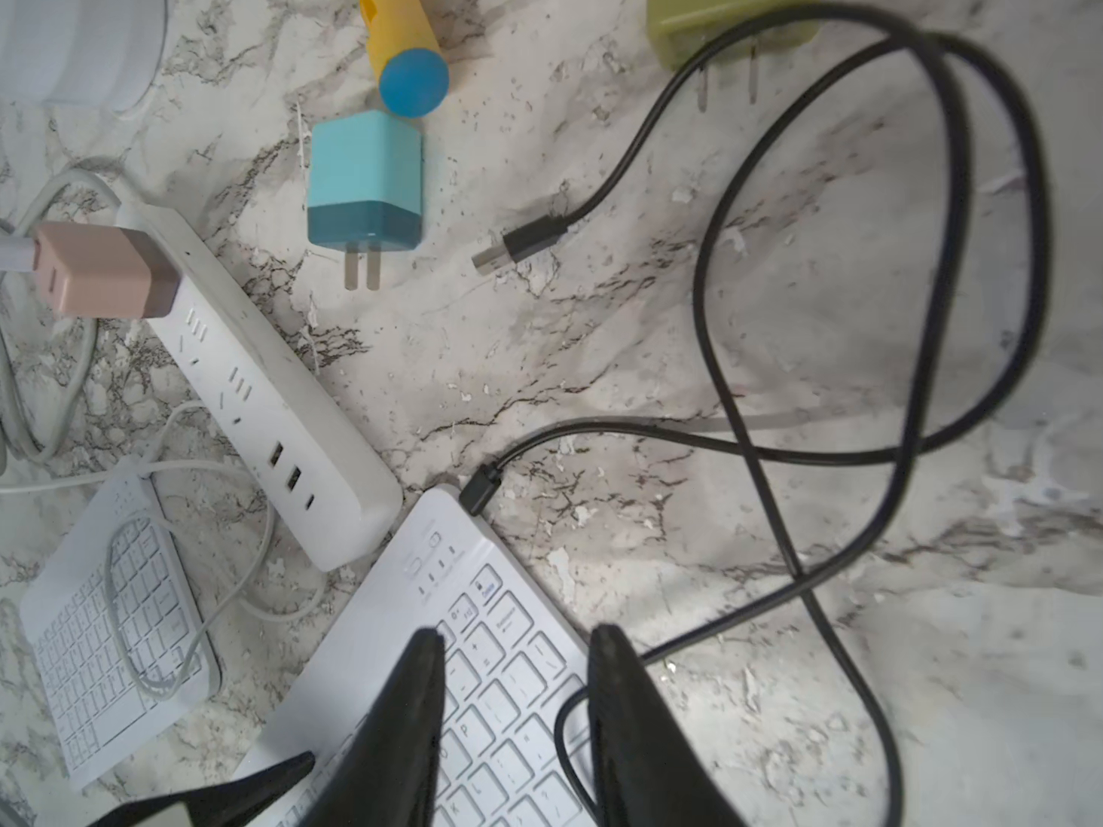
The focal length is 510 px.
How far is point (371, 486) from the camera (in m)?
0.209
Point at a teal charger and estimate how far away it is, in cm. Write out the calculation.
Location: (365, 169)
Edge pixels: (308, 199), (421, 200)
Span in pixels = sqrt((421 - 308)^2 + (200 - 199)^2) = 113 px
Actual span ≈ 4.5 cm
Distance = focal length * actual span / span in pixels = 510 * 4.5 / 113 = 20.3 cm
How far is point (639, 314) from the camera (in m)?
0.166
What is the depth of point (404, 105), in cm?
18.1
